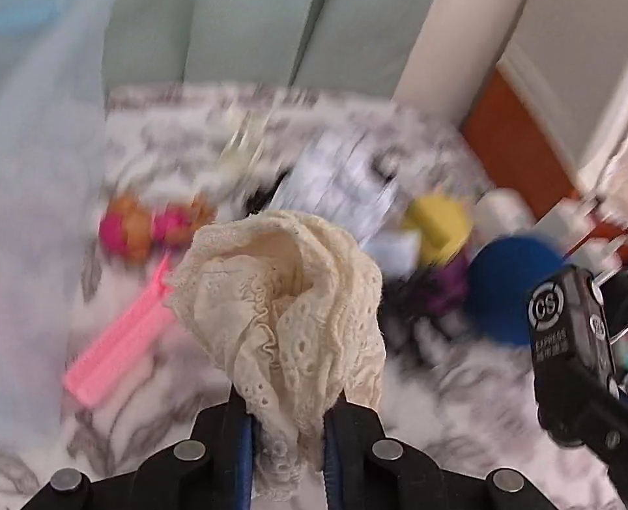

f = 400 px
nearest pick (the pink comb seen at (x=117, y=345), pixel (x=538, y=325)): Pixel (x=538, y=325).
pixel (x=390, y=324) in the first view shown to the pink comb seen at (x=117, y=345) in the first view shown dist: 17.4 centimeters.
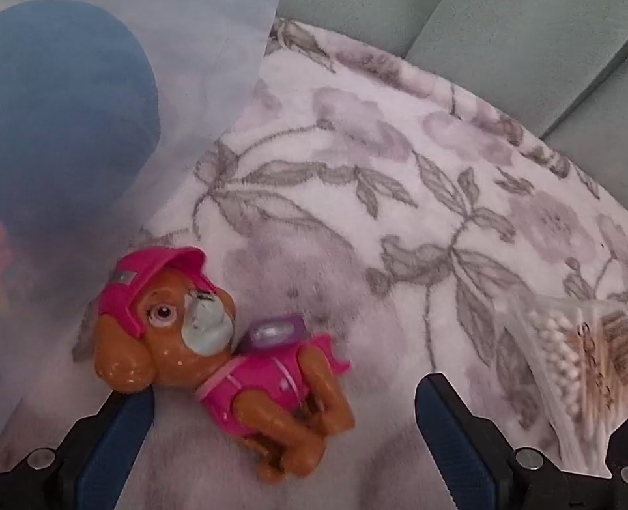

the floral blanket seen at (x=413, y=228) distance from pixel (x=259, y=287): 7.6 centimeters.
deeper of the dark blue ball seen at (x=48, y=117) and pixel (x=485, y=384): Pixel (x=485, y=384).
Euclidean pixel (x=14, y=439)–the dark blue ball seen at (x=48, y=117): 9.4 centimeters.
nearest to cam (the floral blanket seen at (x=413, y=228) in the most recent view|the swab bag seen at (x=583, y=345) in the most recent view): The swab bag.
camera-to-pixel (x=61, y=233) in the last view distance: 9.2 centimeters.
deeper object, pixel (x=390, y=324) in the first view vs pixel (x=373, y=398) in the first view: Pixel (x=390, y=324) in the first view.
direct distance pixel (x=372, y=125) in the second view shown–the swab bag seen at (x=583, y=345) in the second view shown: 15.0 centimeters.
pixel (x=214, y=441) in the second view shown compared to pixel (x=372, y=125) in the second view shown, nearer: Pixel (x=214, y=441) in the second view shown.
